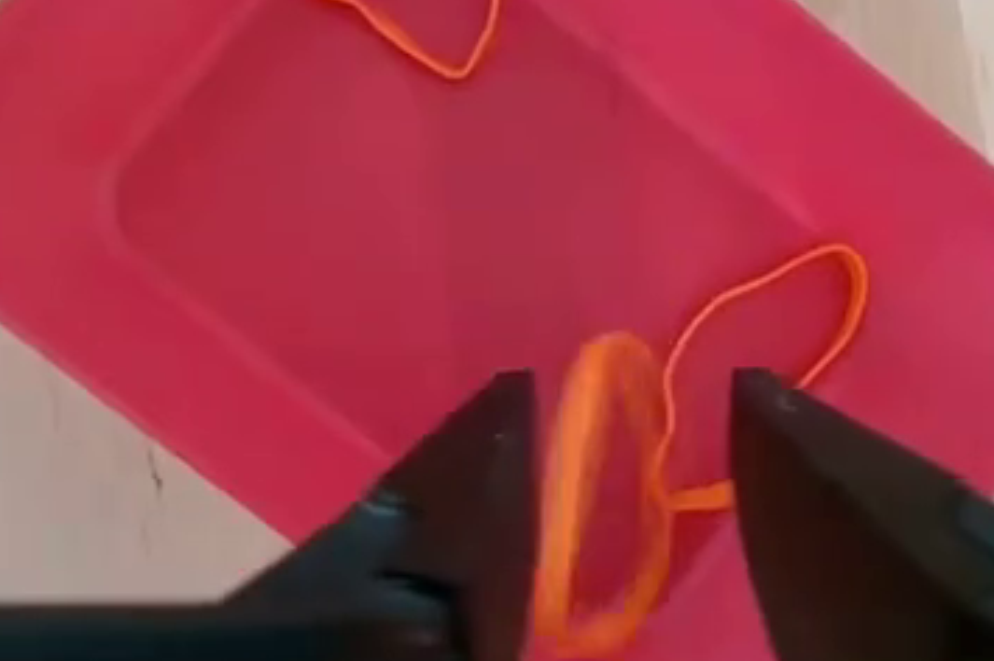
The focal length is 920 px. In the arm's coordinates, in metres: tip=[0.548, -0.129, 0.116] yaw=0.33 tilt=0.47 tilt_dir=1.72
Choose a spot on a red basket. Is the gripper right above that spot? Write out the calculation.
Red basket: pixel (483, 239)
Going straight down, the gripper lands at: (536, 391)
Gap right in the image ≈ -0.014 m
Gap up in the image ≈ 0.036 m
Image right, in the arm's axes = (cos(yaw), sin(yaw)) = (cos(0.33), sin(0.33)) = (0.946, 0.324)
Image up, in the arm's axes = (-sin(yaw), cos(yaw)) = (-0.324, 0.946)
Move = gap right × image right + gap up × image up = -0.014 × (0.946, 0.324) + 0.036 × (-0.324, 0.946) = (-0.025, 0.030) m
New position = tip + move = (0.548, -0.129) + (-0.025, 0.030) = (0.523, -0.099) m
Distance to move = √((-0.025)² + 0.030²) = 0.039 m
Lined up (within 0.02 m)? 0.039 ≥ 0.02, so no
